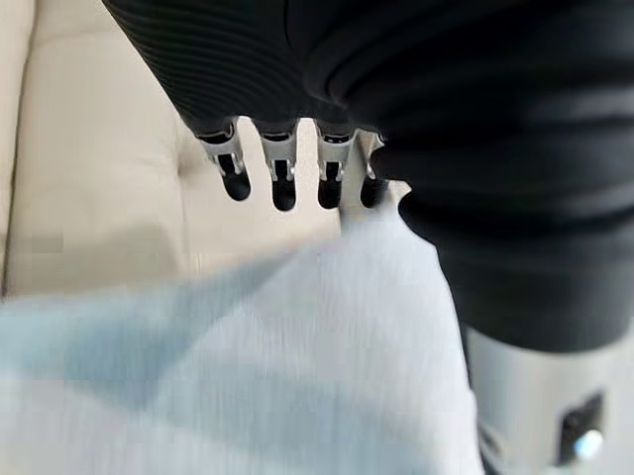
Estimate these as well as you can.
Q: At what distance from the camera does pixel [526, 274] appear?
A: 57 millimeters
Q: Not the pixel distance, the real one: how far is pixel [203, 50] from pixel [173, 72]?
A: 14 millimeters
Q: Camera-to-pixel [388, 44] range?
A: 50 millimeters
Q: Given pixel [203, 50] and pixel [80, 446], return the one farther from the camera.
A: pixel [80, 446]
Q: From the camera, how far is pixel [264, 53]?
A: 66 millimeters
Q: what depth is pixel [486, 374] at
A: 75 millimeters
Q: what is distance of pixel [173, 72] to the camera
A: 76 millimeters
